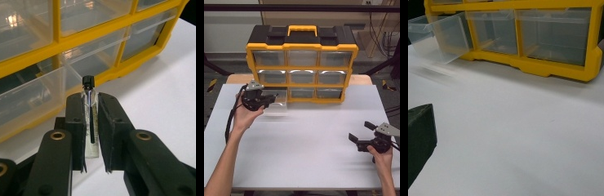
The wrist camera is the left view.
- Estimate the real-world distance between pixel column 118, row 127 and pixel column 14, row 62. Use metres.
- Just about 0.133 m.
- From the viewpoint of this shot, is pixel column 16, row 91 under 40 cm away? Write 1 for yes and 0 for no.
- 1
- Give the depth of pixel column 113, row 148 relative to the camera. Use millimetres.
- That's 79 mm.
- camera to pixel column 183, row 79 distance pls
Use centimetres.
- 37.1 cm.
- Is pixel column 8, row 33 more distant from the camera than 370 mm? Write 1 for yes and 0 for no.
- 0
